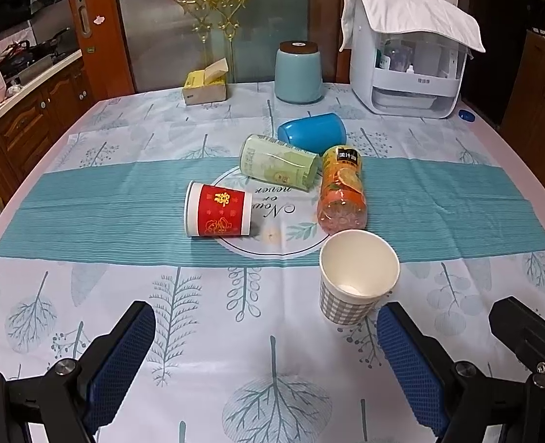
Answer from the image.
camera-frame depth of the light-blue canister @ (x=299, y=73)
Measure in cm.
~60.2 centimeters
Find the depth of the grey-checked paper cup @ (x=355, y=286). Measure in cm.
~26.1 centimeters
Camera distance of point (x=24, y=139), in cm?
~109.2 centimeters
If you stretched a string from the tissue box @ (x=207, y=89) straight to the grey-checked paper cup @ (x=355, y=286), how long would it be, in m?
~0.580 meters
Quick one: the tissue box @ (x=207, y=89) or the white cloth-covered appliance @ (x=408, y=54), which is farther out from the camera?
The tissue box
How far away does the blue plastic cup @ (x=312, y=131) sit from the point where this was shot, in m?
~0.468 meters
